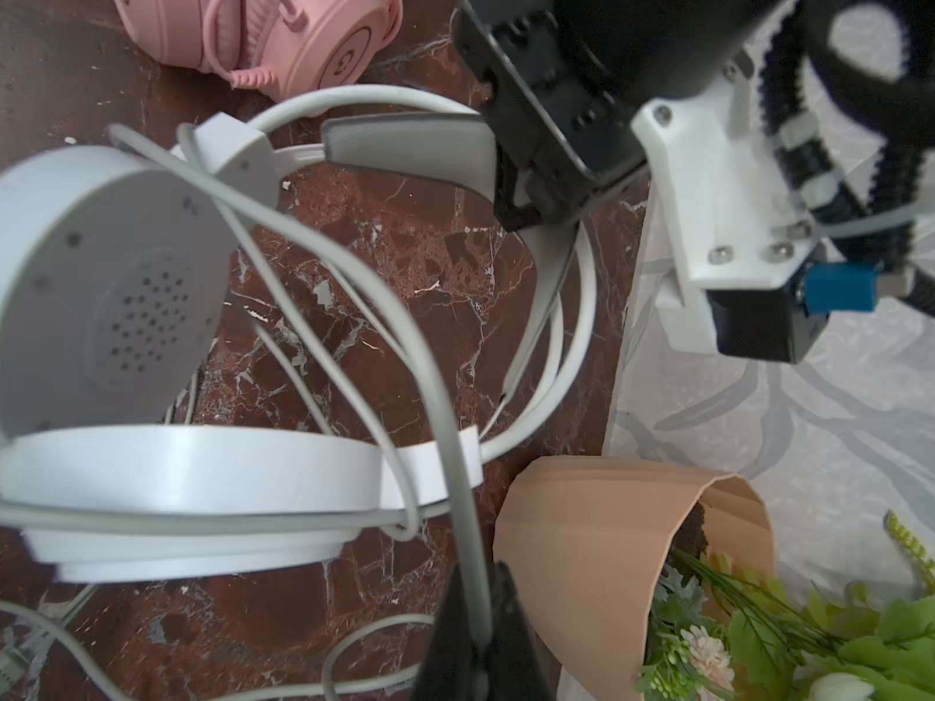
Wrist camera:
<question>Where would the flower pot near (x=627, y=533) land, top or bottom, once the image is given a quarter-turn counterclockwise? Answer in JSON.</question>
<answer>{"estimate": "top"}</answer>
<question>Would the pink headphones near (x=304, y=42) be cut away before the middle if you cropped the photo bit by bit from its left side? Answer in JSON.</question>
<answer>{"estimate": "yes"}</answer>
